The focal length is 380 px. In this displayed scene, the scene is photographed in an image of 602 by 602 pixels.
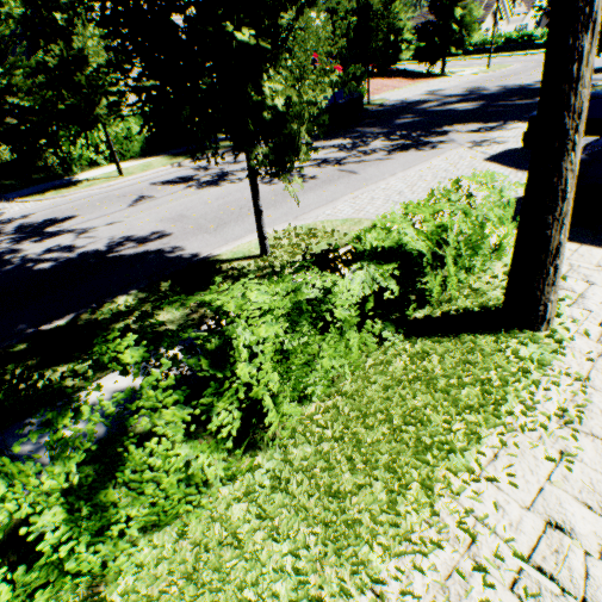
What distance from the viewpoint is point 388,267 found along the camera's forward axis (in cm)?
463

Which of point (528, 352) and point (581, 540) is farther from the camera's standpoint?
point (528, 352)

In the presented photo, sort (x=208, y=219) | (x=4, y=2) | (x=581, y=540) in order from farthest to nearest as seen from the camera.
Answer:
1. (x=4, y=2)
2. (x=208, y=219)
3. (x=581, y=540)

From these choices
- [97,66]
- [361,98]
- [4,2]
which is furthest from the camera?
[361,98]

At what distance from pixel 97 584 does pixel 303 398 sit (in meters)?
2.47

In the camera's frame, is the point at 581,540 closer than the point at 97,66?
Yes

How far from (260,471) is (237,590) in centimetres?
103

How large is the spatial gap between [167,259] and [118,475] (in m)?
5.98

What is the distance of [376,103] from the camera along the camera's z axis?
930 inches

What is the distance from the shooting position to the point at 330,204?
9928 millimetres

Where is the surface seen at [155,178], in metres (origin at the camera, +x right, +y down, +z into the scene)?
(-5.59, -4.67, 14.57)

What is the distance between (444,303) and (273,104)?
3829 millimetres

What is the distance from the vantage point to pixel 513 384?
4399 millimetres

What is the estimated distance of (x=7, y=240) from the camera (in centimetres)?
1038

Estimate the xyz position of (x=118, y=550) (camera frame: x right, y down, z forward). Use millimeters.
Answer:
(-1518, 2071, 3045)

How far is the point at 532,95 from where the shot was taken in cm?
2003

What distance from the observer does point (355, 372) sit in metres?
4.79

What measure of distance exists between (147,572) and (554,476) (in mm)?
3640

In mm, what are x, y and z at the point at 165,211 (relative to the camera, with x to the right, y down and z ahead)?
(-3950, -2566, 10996)

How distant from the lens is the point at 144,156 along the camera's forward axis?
58.5ft

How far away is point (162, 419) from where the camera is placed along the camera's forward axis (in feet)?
9.62

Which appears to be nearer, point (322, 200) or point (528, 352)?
point (528, 352)

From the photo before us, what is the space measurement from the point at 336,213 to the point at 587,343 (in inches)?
230
